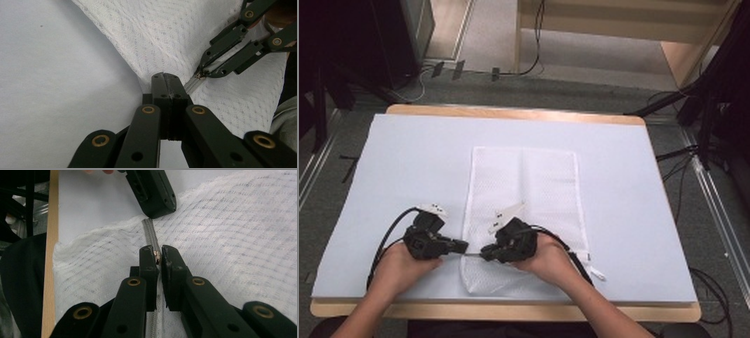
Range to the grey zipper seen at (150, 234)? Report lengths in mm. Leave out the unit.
124

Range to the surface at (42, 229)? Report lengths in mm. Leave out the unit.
920

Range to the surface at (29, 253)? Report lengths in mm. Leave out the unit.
190

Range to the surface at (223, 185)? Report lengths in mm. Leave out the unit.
123

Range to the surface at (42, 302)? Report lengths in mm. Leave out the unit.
166

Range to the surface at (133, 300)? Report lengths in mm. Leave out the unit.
55

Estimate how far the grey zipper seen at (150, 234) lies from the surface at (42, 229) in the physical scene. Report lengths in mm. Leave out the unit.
1034

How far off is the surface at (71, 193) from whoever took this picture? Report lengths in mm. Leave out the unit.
179

